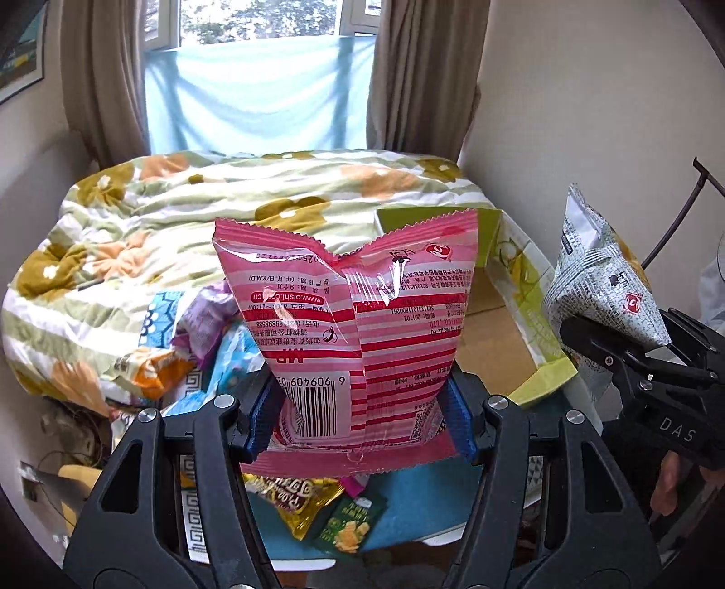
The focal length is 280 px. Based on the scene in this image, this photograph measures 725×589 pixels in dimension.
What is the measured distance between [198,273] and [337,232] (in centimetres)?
42.7

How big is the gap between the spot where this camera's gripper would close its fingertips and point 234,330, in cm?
26.2

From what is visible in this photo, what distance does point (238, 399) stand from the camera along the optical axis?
0.243 ft

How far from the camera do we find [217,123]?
1.199 meters

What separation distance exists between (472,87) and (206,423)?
5.373 feet

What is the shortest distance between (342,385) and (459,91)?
1614mm

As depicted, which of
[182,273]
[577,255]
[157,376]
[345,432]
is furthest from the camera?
[182,273]

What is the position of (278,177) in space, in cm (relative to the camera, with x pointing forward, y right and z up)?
(100.8, -33.2, 39.6)

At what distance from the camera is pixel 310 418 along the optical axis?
8.4 cm

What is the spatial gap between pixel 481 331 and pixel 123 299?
0.913 m

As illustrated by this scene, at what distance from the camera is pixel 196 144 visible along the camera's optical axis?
4.055 feet

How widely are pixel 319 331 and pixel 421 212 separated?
1.266 ft

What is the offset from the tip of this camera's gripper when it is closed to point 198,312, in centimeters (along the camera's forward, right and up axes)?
(18.1, -21.0, -0.8)

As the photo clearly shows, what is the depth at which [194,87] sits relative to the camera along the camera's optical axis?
1010 millimetres

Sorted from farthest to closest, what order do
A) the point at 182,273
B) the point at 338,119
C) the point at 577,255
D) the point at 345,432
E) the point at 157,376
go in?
the point at 338,119 → the point at 182,273 → the point at 157,376 → the point at 577,255 → the point at 345,432

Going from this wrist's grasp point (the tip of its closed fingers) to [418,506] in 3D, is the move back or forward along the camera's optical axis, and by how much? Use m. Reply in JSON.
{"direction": "forward", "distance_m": 0.117}

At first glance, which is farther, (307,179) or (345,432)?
(307,179)

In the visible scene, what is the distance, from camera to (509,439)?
5.5 cm

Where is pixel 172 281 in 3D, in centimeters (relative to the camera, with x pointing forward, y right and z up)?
(65.8, -54.1, -0.6)

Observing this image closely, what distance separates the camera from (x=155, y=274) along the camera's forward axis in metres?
0.674

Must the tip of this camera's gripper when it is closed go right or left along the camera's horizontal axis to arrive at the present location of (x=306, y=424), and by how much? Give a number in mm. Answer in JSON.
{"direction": "left", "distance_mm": 19}

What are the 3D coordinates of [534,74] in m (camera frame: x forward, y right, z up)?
(0.765, 0.712, 0.855)

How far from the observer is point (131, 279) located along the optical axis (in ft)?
2.154

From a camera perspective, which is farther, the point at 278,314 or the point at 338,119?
the point at 338,119

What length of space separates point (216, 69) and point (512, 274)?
1580mm

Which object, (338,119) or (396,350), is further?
(338,119)

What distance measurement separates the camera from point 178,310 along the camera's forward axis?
0.394 meters
